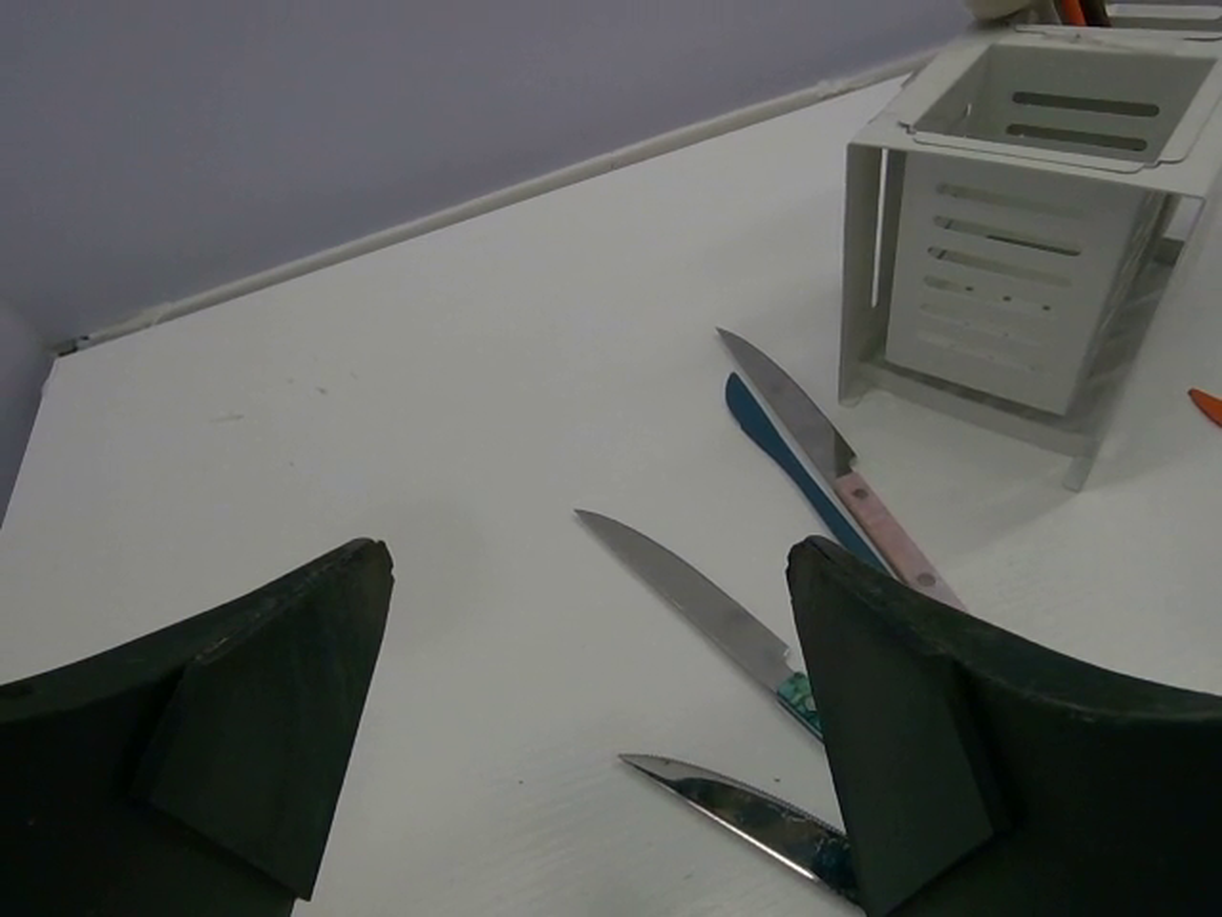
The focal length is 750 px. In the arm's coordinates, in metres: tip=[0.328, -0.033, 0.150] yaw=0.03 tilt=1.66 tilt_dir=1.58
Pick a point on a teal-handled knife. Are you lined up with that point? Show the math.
Teal-handled knife: at (760, 654)
Going straight down, the gripper lands at: (681, 803)
Offset right in the image ≈ 0.034 m
Offset up in the image ≈ 0.051 m
Image right, in the arm's axes = (cos(yaw), sin(yaw)) = (cos(0.03), sin(0.03)) = (1.000, 0.030)
Image up, in the arm's axes = (-sin(yaw), cos(yaw)) = (-0.030, 1.000)
Move = offset right · image right + offset up · image up = 0.034 · (1.000, 0.030) + 0.051 · (-0.030, 1.000) = (0.032, 0.052) m
Goal = tip + move = (0.328, -0.033) + (0.032, 0.052) = (0.360, 0.019) m
Distance to move = √(0.032² + 0.052²) = 0.061 m
Lined up (within 0.02 m)? 0.061 ≥ 0.02, so no
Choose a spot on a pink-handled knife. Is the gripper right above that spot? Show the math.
Pink-handled knife: at (799, 415)
Going straight down, the gripper lands at: (681, 803)
Offset right in the image ≈ 0.068 m
Offset up in the image ≈ 0.169 m
Image right, in the arm's axes = (cos(yaw), sin(yaw)) = (cos(0.03), sin(0.03)) = (1.000, 0.030)
Image up, in the arm's axes = (-sin(yaw), cos(yaw)) = (-0.030, 1.000)
Move = offset right · image right + offset up · image up = 0.068 · (1.000, 0.030) + 0.169 · (-0.030, 1.000) = (0.063, 0.171) m
Goal = tip + move = (0.328, -0.033) + (0.063, 0.171) = (0.391, 0.138) m
Distance to move = √(0.063² + 0.171²) = 0.182 m
Lined up (within 0.02 m)? 0.182 ≥ 0.02, so no
